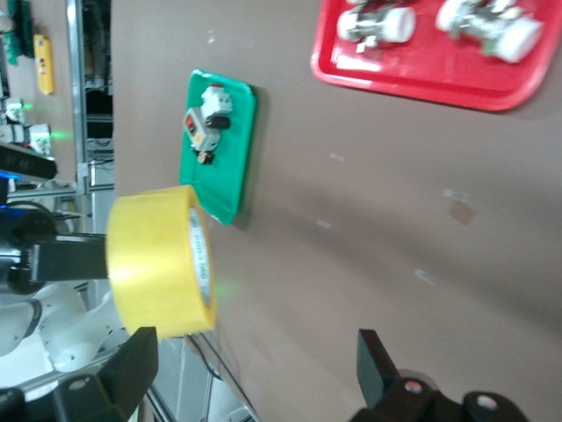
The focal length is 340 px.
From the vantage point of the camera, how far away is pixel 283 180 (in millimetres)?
708

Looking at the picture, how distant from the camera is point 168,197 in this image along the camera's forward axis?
23.1 centimetres

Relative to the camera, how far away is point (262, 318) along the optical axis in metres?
0.825

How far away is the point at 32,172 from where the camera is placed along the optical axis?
0.310 metres

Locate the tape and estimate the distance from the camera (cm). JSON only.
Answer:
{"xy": [158, 260], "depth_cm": 21.0}

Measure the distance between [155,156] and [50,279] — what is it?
0.976 meters

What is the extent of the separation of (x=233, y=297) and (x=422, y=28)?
73.3cm

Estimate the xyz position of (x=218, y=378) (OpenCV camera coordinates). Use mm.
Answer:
(-200, 511, 1041)

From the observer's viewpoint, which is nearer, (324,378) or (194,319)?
(194,319)

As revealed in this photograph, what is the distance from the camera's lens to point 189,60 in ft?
2.989

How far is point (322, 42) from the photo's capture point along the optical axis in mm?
552

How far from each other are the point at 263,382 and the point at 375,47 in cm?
78.7

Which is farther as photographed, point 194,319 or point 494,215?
point 494,215

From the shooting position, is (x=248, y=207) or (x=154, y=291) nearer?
(x=154, y=291)

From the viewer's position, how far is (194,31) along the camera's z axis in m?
0.874

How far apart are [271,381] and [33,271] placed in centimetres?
71.9

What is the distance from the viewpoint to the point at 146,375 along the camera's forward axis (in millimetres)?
137

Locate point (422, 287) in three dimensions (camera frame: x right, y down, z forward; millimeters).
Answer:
(212, 113, 515)
